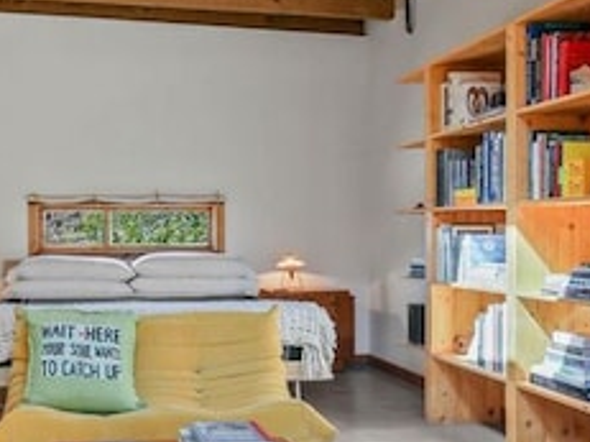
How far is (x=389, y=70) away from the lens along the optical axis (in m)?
6.37

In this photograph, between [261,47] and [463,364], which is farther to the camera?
[261,47]

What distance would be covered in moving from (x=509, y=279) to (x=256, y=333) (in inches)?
47.4

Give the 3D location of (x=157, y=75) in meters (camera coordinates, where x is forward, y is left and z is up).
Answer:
(6.29, 1.09, 1.15)

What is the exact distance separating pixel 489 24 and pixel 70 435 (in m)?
3.35

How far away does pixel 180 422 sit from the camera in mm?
3080

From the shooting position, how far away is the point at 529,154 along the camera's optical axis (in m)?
3.89

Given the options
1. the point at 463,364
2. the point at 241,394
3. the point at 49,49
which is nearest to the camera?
the point at 241,394

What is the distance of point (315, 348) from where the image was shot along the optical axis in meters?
4.52

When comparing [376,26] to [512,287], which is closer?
[512,287]

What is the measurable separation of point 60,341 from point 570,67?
7.98ft

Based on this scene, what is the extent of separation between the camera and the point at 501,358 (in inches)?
161

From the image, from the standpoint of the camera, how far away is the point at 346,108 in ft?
22.1

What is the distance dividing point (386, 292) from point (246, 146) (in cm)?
155

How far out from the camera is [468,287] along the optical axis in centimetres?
437

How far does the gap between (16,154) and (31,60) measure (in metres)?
0.74

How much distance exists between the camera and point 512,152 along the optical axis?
154 inches

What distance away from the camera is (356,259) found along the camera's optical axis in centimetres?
672

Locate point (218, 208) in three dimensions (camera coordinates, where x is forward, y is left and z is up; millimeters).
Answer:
(6386, 619, 101)

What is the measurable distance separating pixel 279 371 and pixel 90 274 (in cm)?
216

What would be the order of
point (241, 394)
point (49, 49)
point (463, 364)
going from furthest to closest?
1. point (49, 49)
2. point (463, 364)
3. point (241, 394)

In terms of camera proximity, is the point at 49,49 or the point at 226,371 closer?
the point at 226,371

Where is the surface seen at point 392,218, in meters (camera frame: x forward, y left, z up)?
(6.26, -0.68, 0.02)
